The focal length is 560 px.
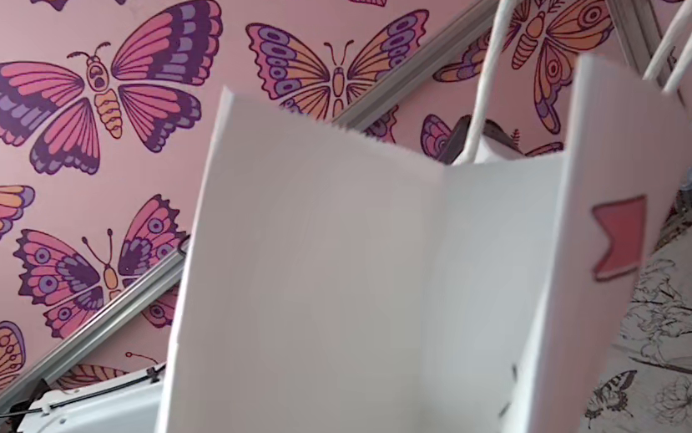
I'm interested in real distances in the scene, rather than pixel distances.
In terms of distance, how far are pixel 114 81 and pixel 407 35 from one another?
36.4 cm

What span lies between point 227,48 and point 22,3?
0.766 feet

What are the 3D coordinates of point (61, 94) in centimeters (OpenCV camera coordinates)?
(-34.1, -13.4, 65.8)

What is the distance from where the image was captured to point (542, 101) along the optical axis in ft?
2.728

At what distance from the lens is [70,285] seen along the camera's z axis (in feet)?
2.308

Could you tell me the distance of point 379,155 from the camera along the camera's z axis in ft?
0.354

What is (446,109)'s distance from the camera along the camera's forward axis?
0.793 metres

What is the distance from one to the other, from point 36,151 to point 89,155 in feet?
0.206

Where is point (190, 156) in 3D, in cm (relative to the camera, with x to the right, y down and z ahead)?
(-20.1, -6.9, 71.4)

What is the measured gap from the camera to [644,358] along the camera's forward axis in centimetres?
71.1

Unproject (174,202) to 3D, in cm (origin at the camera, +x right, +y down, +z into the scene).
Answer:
(-22.6, -1.6, 72.1)

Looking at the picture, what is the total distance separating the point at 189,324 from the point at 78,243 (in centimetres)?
68.0

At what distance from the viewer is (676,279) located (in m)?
0.782

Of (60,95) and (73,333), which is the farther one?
(73,333)

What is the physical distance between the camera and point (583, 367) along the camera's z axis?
90 millimetres

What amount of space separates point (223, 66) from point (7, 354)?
0.458 meters

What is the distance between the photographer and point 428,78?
0.776 metres

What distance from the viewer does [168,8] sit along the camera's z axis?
26.53 inches

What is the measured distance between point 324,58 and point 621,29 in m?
0.398
